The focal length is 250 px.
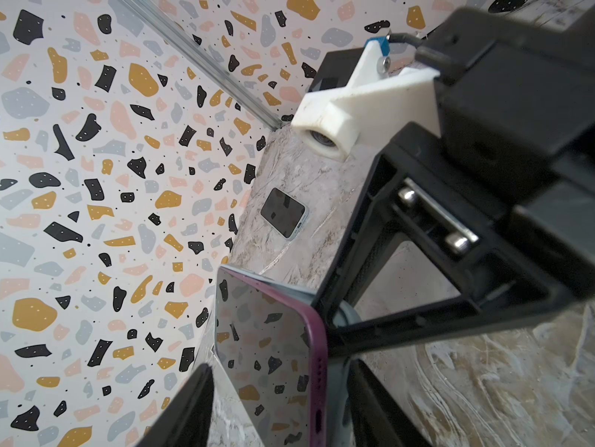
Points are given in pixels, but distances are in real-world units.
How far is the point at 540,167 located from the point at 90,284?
65.7 cm

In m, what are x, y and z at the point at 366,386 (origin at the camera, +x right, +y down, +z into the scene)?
(0.021, 0.047, 0.076)

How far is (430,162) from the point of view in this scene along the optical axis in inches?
3.35

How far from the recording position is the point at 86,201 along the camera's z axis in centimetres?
48.5

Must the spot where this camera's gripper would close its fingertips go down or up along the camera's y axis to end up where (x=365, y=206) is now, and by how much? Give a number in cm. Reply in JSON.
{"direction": "up", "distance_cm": 6.1}

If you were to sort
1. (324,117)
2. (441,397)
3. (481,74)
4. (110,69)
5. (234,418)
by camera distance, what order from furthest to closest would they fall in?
(110,69)
(234,418)
(441,397)
(324,117)
(481,74)

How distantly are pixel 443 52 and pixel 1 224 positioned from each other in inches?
25.77

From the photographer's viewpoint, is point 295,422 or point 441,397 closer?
point 295,422

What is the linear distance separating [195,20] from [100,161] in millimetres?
359

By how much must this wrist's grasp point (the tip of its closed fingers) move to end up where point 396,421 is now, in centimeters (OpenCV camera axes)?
(3.3, -0.8, -2.7)

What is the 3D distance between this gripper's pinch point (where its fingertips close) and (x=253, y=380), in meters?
0.042

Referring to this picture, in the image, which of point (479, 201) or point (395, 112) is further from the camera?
point (395, 112)

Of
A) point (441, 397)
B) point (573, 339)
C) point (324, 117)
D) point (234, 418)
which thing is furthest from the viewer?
point (234, 418)

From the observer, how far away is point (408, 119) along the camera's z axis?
0.367 ft

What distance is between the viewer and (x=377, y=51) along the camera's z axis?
0.423 feet

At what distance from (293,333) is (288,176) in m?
0.517

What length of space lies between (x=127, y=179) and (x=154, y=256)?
17.1 cm

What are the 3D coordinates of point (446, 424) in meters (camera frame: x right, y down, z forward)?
(0.141, 0.179, 0.241)

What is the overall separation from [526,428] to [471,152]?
26.1 cm

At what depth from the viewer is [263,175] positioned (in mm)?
685

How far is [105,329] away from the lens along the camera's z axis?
1.634ft

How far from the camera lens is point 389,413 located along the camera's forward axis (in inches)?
2.62

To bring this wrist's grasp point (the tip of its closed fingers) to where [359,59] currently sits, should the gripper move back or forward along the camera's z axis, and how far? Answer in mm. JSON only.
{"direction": "forward", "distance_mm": 38}

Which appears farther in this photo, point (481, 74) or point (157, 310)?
point (157, 310)

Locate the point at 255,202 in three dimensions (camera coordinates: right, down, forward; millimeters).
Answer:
(-115, -51, 659)

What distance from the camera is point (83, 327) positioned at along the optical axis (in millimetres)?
473

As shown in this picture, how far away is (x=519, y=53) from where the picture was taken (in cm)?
5.9
